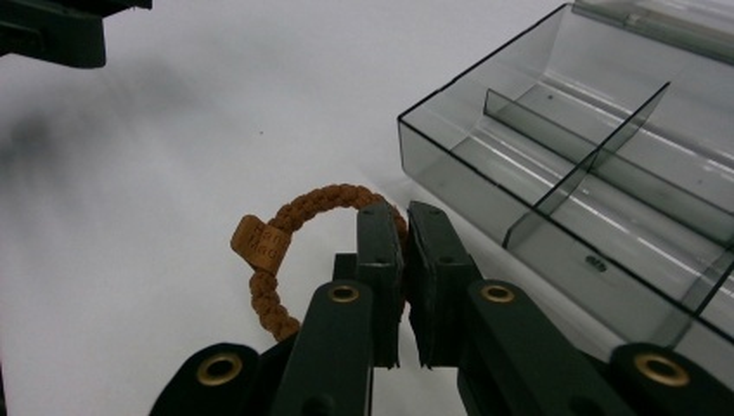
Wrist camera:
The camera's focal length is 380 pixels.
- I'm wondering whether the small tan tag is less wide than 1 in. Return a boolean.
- True
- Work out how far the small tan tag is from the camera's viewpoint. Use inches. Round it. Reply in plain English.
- 4 in.
